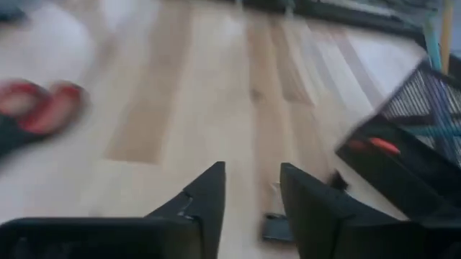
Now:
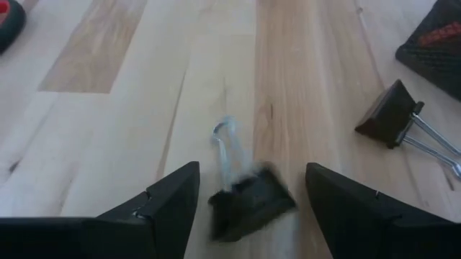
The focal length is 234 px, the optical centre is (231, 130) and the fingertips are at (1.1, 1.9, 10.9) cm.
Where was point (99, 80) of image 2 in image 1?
[149, 153]
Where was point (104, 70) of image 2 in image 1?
[150, 145]
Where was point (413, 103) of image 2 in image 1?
[345, 183]
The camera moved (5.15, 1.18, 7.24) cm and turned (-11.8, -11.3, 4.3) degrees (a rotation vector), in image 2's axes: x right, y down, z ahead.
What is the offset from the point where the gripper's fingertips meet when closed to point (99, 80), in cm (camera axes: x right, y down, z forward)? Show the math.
Match in image 1: (149, 153)
Lens distortion: small
Corrected for the turn = (149, 153) rotated by (11.8, 11.3, -4.3) degrees = (198, 109)
Shift in x = 198 - 99 = 99 px
Pixels from centre = 198 - 231 = -33 px
Depth = (focal length * move right - pixels from centre * move ahead) / shift = (234 * 5.15 - (-33) * 7.24) / 99 = (1205.1 - (-238.92)) / 99 = 1444.02 / 99 = 14.6 cm
Right of the camera = (x - centre x) * depth / focal length = (99 - 231) * 14.6 / 234 = -8.2 cm
Down from the camera = (y - centre y) * depth / focal length = (80 - 130) * 14.6 / 234 = -3.1 cm
Offset = (right, down, depth) - fingertips = (-8.2, -3.1, 14.6) - (1.1, 1.9, 10.9) = (-9.3, -5.0, 3.7) cm
If I closed now, would that point be between the fingertips? no
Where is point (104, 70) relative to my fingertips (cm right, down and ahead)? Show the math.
Match in image 1: (150, 145)
Lens distortion: small
Corrected for the turn = (150, 145) rotated by (11.8, 11.3, -4.3) degrees = (198, 101)
Shift in x = 198 - 104 = 94 px
Pixels from centre = 198 - 231 = -33 px
Depth = (focal length * move right - pixels from centre * move ahead) / shift = (234 * 5.15 - (-33) * 7.24) / 94 = (1205.1 - (-238.92)) / 94 = 1444.02 / 94 = 15.4 cm
Right of the camera = (x - centre x) * depth / focal length = (104 - 231) * 15.4 / 234 = -8.4 cm
Down from the camera = (y - centre y) * depth / focal length = (70 - 130) * 15.4 / 234 = -3.9 cm
Offset = (right, down, depth) - fingertips = (-8.4, -3.9, 15.4) - (1.1, 1.9, 10.9) = (-9.5, -5.8, 4.5) cm
If I closed now, would that point be between the fingertips? no
